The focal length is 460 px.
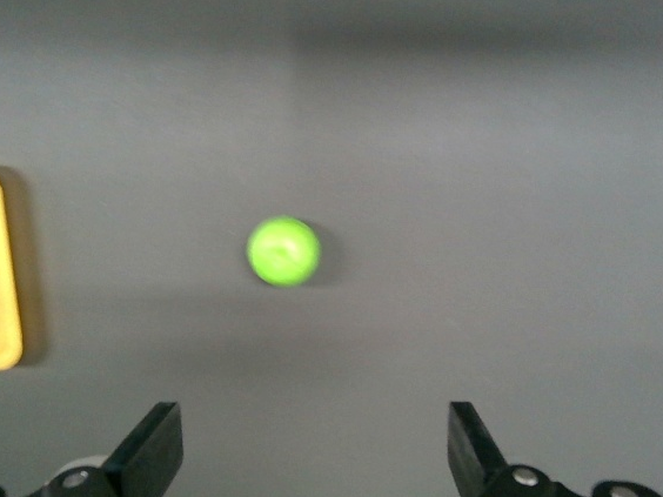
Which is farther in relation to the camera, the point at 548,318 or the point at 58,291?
the point at 58,291

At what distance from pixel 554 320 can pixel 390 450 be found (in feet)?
0.863

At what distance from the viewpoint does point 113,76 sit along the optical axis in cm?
53.3

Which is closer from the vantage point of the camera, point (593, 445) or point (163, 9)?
point (163, 9)

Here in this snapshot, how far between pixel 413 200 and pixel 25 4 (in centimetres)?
50.1

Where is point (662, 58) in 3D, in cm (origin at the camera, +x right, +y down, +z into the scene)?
(35.8, -20.6, 48.8)

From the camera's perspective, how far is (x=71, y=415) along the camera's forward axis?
60.7cm

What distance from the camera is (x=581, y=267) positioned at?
20.80 inches

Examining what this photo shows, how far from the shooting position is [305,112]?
524mm

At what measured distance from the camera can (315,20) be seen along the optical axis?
0.508 m

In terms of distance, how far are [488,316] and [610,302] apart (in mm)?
144

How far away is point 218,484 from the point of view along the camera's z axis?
23.92 inches

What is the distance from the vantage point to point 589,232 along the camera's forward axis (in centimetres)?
52.1

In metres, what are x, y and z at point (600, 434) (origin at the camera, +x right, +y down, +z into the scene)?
(0.338, 0.234, 0.559)

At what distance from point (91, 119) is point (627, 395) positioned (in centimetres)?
73.1

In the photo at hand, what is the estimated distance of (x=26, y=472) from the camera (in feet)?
2.051

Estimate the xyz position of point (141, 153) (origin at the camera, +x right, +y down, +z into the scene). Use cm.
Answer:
(-22.6, -11.3, 54.4)

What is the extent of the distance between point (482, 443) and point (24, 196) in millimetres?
623

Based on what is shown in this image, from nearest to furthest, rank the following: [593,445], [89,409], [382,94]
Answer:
[382,94] → [593,445] → [89,409]

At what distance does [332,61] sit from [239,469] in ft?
1.734

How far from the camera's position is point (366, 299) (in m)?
0.553

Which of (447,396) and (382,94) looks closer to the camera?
(382,94)

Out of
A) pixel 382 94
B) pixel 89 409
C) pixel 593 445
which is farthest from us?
pixel 89 409
